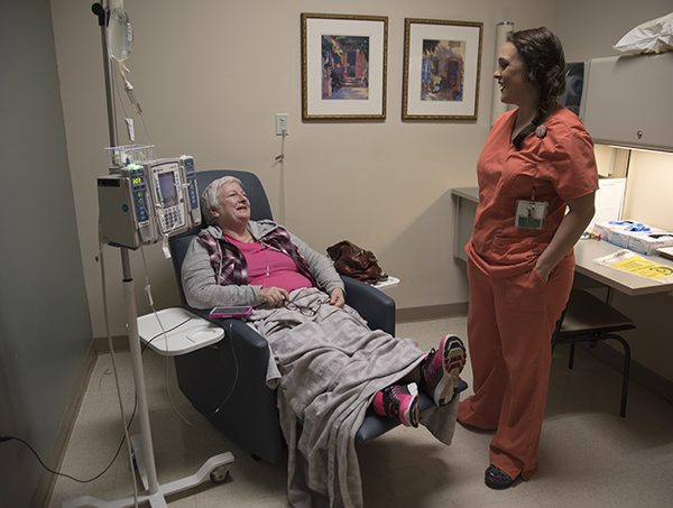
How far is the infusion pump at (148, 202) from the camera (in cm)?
153.3
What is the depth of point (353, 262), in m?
2.553
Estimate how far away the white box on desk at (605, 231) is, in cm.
261.9
